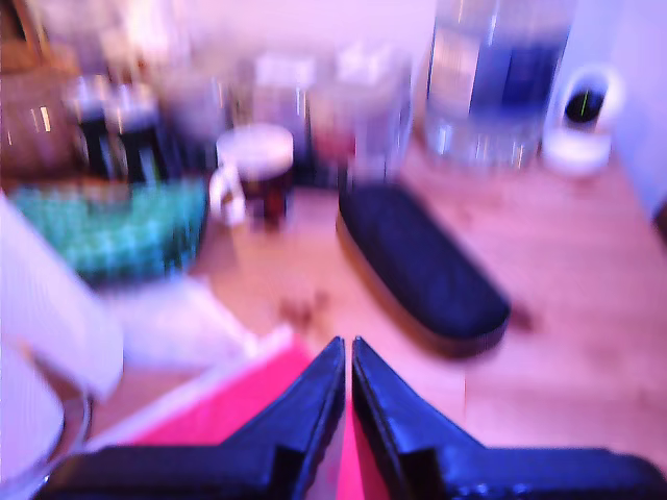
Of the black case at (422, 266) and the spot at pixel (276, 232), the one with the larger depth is the spot at pixel (276, 232).
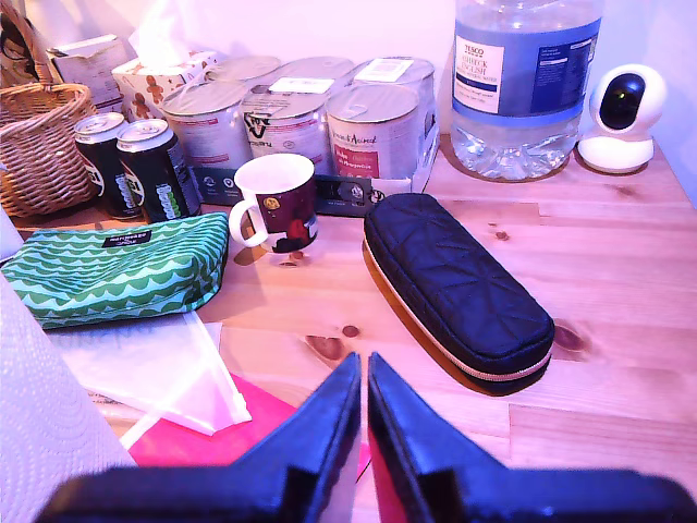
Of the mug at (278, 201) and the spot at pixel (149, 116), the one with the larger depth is the spot at pixel (149, 116).
